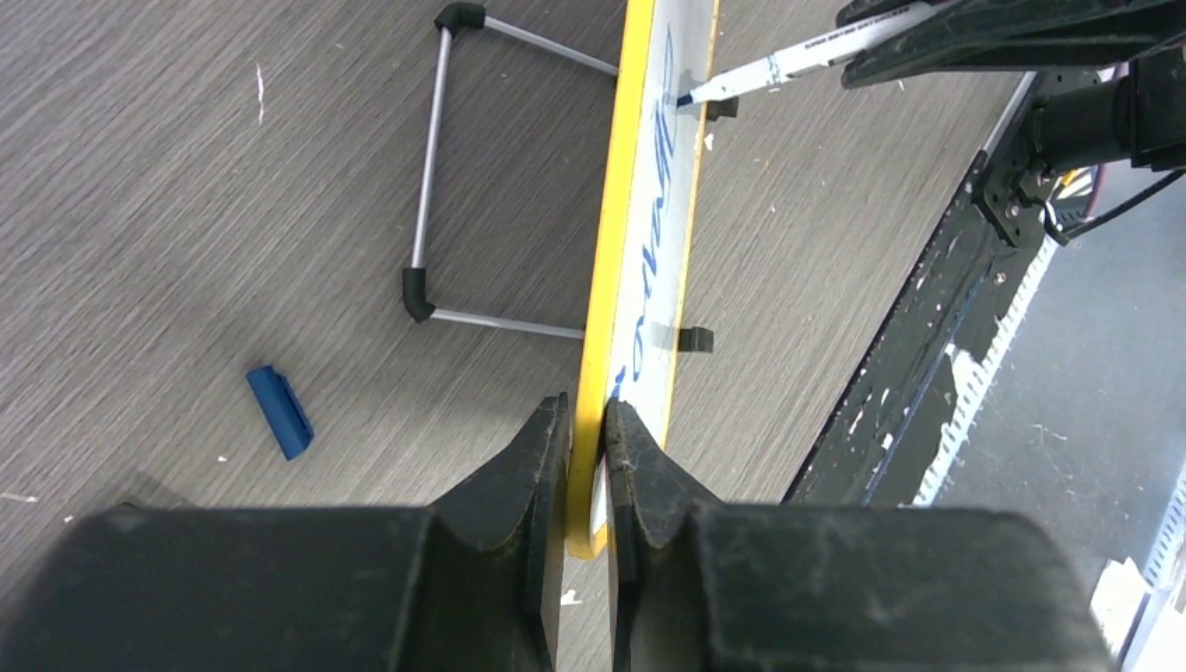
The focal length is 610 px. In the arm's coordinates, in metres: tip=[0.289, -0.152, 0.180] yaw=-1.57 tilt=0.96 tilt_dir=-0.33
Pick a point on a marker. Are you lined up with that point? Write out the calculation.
Marker: pixel (830, 49)
Going straight down, the gripper lands at: (445, 378)
Error right in the image: about 0.086 m
Error up in the image: about 0.109 m
Image right, in the arm's axes = (cos(yaw), sin(yaw)) = (cos(-1.57), sin(-1.57)) = (0.001, -1.000)
Image up, in the arm's axes = (-sin(yaw), cos(yaw)) = (1.000, 0.001)
Move = error right * image right + error up * image up = 0.086 * (0.001, -1.000) + 0.109 * (1.000, 0.001) = (0.109, -0.086) m
New position = tip + move = (0.289, -0.152) + (0.109, -0.086) = (0.398, -0.238) m
Distance to move = sqrt(0.109^2 + (-0.086)^2) = 0.139 m
Lined up (within 0.02 m)? 0.139 >= 0.02, so no
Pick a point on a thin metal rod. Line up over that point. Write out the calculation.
Thin metal rod: pixel (557, 49)
Going straight down, the gripper lands at: (445, 378)
Error right in the image: about 0.056 m
Error up in the image: about 0.173 m
Image right, in the arm's axes = (cos(yaw), sin(yaw)) = (cos(-1.57), sin(-1.57)) = (0.001, -1.000)
Image up, in the arm's axes = (-sin(yaw), cos(yaw)) = (1.000, 0.001)
Move = error right * image right + error up * image up = 0.056 * (0.001, -1.000) + 0.173 * (1.000, 0.001) = (0.173, -0.056) m
New position = tip + move = (0.289, -0.152) + (0.173, -0.056) = (0.462, -0.208) m
Distance to move = sqrt(0.173^2 + (-0.056)^2) = 0.182 m
Lined up before moving (within 0.02 m)? 0.182 >= 0.02, so no
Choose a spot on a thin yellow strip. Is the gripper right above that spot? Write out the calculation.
Thin yellow strip: pixel (586, 546)
Going straight down, the gripper lands at: (445, 378)
Error right in the image: about -0.008 m (measured parallel to the ground, though from here the point appears right of the landing spot)
Error up in the image: about -0.026 m
Image right, in the arm's axes = (cos(yaw), sin(yaw)) = (cos(-1.57), sin(-1.57)) = (0.001, -1.000)
Image up, in the arm's axes = (-sin(yaw), cos(yaw)) = (1.000, 0.001)
Move = error right * image right + error up * image up = -0.008 * (0.001, -1.000) + (-0.026) * (1.000, 0.001) = (-0.026, 0.008) m
New position = tip + move = (0.289, -0.152) + (-0.026, 0.008) = (0.263, -0.144) m
Distance to move = sqrt((-0.026)^2 + 0.008^2) = 0.027 m
Lined up (within 0.02 m)? 0.027 >= 0.02, so no
